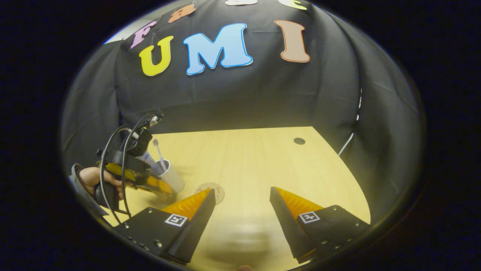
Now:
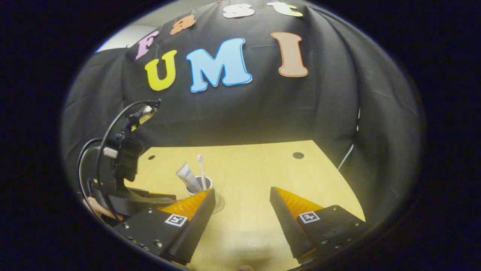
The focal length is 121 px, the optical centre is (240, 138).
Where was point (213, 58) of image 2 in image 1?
[212, 41]
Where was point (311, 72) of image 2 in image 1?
[313, 59]
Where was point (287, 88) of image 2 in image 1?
[289, 73]
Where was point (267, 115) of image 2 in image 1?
[267, 99]
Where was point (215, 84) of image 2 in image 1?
[212, 66]
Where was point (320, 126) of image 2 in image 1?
[320, 113]
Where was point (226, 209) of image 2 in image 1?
[225, 199]
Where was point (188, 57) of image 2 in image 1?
[185, 41]
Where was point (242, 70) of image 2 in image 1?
[242, 53]
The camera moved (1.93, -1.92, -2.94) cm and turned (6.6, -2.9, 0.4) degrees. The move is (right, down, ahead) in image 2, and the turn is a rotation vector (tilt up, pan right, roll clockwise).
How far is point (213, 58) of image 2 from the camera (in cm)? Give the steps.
In image 1: (212, 41)
Lens distortion: too large to triangulate
Depth ≈ 47.8 cm
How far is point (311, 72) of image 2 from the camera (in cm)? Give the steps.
In image 1: (313, 59)
Lens distortion: too large to triangulate
Depth ≈ 41.8 cm
